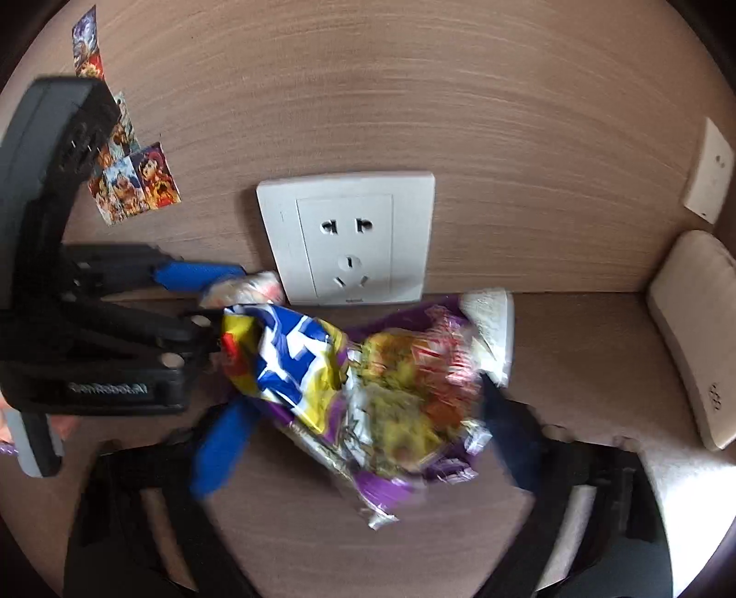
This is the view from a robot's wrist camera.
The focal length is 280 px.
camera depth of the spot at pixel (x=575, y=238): 5.5 inches
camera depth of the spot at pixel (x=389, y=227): 5.2 inches
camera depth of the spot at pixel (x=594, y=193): 4.5 inches
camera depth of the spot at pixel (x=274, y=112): 3.8 inches
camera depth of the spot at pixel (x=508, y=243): 5.8 inches
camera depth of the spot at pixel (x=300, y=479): 4.3 inches
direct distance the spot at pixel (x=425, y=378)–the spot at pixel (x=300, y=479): 2.9 inches
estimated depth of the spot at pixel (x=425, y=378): 3.8 inches
